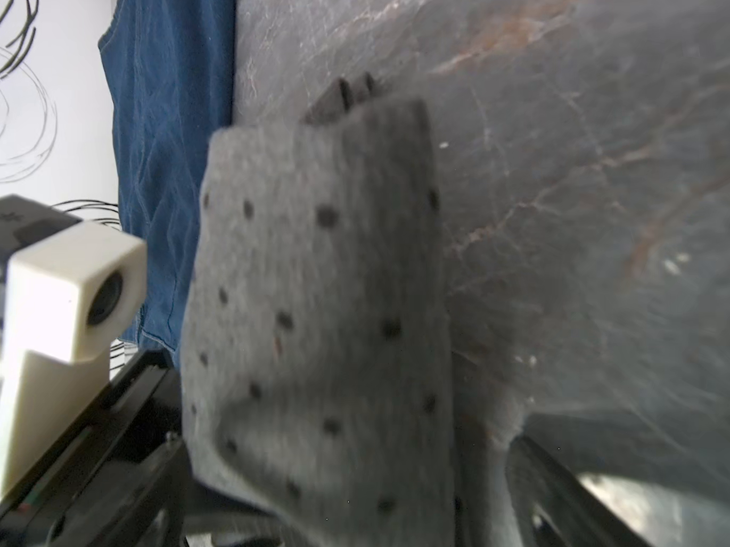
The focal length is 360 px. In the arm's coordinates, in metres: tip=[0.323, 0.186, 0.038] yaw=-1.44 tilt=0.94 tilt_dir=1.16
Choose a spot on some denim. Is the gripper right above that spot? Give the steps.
Denim: at (185, 86)
Spot straight below the gripper: (426, 421)
Offset right in the image ~ -0.197 m
Offset up in the image ~ 0.155 m
Image right, in the arm's axes = (cos(yaw), sin(yaw)) = (cos(-1.44), sin(-1.44)) = (0.130, -0.991)
Image up, in the arm's axes = (-sin(yaw), cos(yaw)) = (0.991, 0.130)
Move = offset right * image right + offset up * image up = -0.197 * (0.130, -0.991) + 0.155 * (0.991, 0.130) = (0.128, 0.215) m
Target = tip + move = (0.323, 0.186) + (0.128, 0.215) = (0.451, 0.401) m
Length of the move = sqrt(0.128**2 + 0.215**2) = 0.250 m
Lined up (within 0.02 m)? 0.250 >= 0.02, so no
